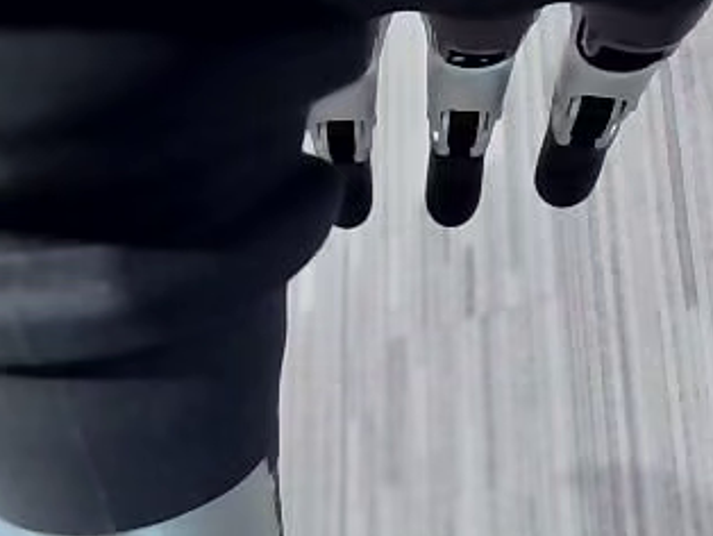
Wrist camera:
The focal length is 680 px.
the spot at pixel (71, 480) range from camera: 2 inches
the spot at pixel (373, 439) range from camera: 33 inches
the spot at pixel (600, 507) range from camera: 24 inches
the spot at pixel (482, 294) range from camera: 31 inches
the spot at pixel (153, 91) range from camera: 2 inches
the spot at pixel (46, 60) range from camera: 2 inches
